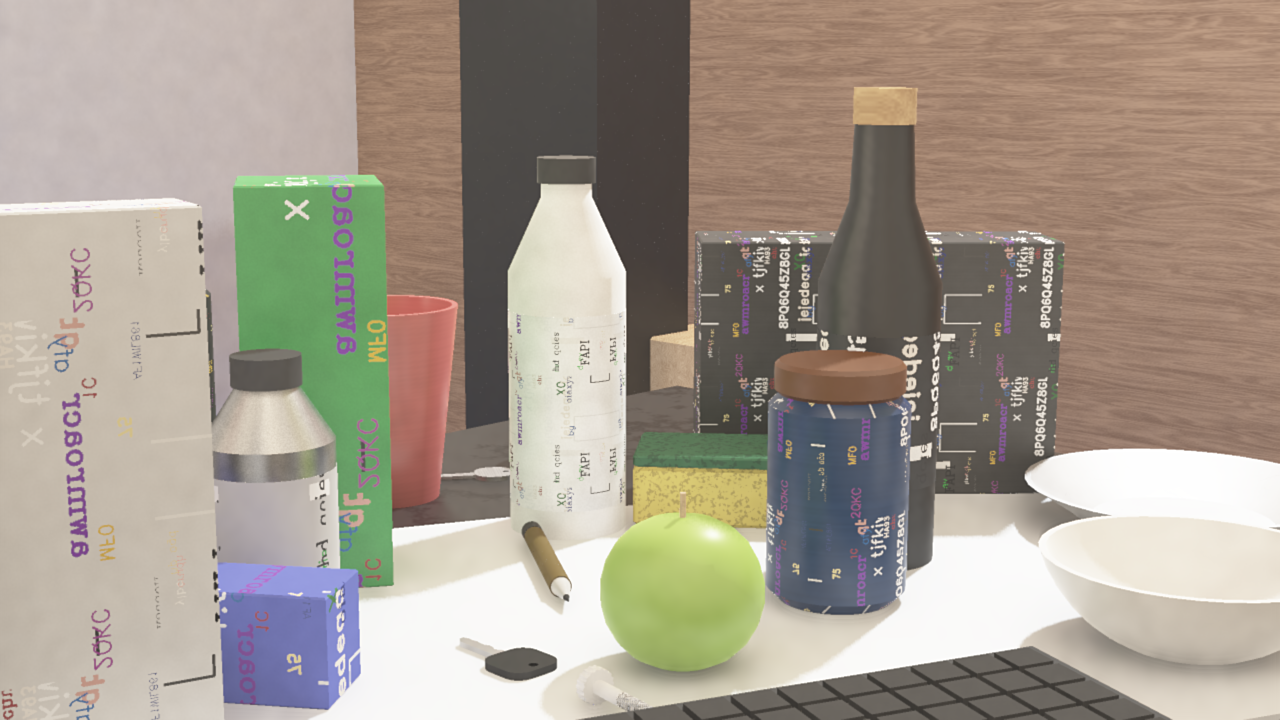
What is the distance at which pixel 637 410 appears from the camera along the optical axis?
1179mm

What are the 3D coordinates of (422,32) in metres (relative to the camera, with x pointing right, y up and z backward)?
(-0.584, 0.880, -4.405)

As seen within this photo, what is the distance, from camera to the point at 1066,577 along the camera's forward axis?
26.52 inches

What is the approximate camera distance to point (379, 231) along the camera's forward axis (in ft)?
2.43

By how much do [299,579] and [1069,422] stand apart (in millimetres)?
2881

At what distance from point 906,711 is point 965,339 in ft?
1.25

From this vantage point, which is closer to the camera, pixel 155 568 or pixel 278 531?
pixel 155 568

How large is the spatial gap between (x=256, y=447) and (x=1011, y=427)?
0.45m

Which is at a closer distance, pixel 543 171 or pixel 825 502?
pixel 825 502

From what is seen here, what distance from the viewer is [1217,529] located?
0.74 metres

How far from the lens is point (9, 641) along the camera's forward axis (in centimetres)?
54.6

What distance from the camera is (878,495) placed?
0.72m

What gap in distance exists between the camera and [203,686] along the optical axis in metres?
0.58

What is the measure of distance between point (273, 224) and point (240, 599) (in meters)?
0.19

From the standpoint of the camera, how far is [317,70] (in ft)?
14.76

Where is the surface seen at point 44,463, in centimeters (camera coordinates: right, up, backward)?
(-19.7, -3.4, -54.3)

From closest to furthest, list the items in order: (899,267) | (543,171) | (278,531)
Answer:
(278,531), (899,267), (543,171)
